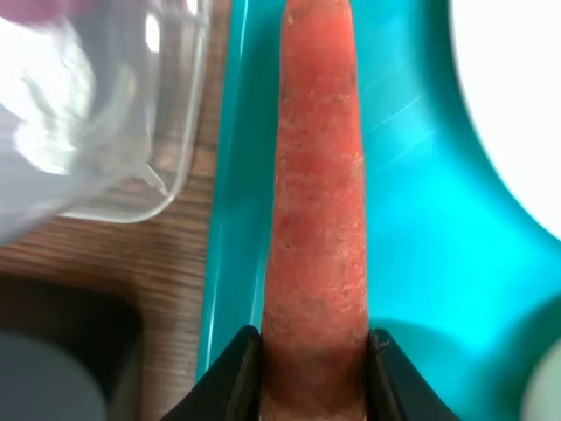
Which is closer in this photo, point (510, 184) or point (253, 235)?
point (510, 184)

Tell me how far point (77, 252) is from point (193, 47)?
0.300 ft

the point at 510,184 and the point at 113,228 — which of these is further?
the point at 113,228

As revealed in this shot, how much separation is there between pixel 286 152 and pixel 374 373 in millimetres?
48

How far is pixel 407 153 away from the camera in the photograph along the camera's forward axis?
13.1cm

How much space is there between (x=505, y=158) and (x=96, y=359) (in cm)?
14.1

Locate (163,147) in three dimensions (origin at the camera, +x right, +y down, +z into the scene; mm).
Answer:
(-41, -22, 139)

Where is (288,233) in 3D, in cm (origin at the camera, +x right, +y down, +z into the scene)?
(0.2, 0.5, 8.0)

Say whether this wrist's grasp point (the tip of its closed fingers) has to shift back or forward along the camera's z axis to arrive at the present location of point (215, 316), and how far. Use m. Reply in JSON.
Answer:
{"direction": "forward", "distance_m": 0.048}

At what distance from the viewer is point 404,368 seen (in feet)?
0.228

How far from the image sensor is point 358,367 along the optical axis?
8.3 cm

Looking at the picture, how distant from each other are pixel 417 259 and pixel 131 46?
12.5 cm

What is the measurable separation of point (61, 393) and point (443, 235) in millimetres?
137

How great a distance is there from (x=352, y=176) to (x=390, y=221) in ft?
0.215

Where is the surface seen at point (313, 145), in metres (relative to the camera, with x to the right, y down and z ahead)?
(0.007, -0.013, 0.076)

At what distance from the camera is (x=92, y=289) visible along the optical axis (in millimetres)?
160

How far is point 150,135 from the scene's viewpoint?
138mm

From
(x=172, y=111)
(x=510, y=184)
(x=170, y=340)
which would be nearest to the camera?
(x=510, y=184)

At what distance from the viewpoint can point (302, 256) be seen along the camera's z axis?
79 millimetres

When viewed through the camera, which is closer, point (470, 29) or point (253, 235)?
point (470, 29)

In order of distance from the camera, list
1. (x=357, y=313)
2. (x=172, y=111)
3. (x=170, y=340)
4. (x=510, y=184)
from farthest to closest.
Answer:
(x=170, y=340)
(x=172, y=111)
(x=510, y=184)
(x=357, y=313)

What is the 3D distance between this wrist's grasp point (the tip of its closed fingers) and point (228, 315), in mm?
59

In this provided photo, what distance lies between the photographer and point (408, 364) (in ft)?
0.237

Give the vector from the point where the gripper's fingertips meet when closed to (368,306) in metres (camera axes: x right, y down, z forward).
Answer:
(0.027, 0.004, 0.052)

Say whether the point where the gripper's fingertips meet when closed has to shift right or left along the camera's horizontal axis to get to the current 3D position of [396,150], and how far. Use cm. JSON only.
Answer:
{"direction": "right", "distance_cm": 3.3}

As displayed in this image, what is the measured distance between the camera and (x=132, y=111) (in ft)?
0.446

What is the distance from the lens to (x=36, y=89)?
122 mm
